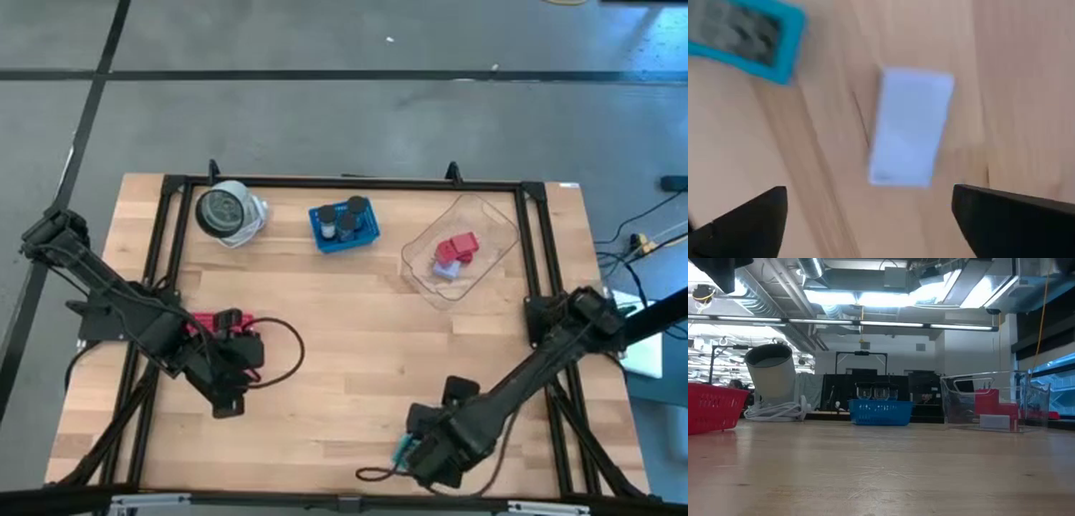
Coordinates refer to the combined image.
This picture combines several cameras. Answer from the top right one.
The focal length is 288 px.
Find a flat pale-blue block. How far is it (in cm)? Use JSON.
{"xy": [912, 125], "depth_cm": 14.9}
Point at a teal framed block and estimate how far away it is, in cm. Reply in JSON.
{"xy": [726, 32], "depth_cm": 12.8}
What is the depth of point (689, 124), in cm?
15.5
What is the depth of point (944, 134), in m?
0.17
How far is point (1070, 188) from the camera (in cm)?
18.8
